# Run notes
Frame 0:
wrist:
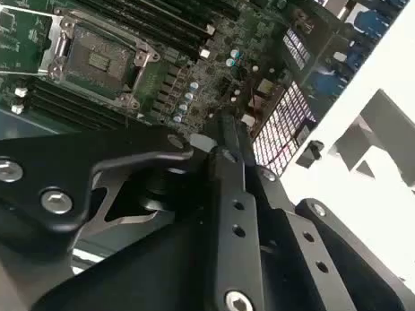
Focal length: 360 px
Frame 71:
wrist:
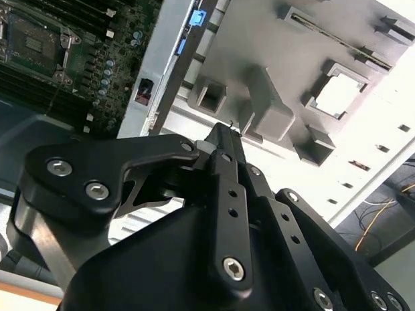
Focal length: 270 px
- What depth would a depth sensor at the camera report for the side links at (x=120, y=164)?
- 8.5 centimetres.
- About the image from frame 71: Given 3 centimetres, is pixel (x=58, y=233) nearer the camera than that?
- No.
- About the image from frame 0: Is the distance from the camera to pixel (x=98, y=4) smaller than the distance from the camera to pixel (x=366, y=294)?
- No.
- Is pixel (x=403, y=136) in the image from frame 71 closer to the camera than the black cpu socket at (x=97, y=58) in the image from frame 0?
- No.
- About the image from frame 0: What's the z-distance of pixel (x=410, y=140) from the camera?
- 28.2 centimetres.
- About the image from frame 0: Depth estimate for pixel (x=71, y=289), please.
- 6.0 centimetres.
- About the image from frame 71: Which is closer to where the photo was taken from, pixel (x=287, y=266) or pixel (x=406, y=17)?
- Pixel (x=287, y=266).
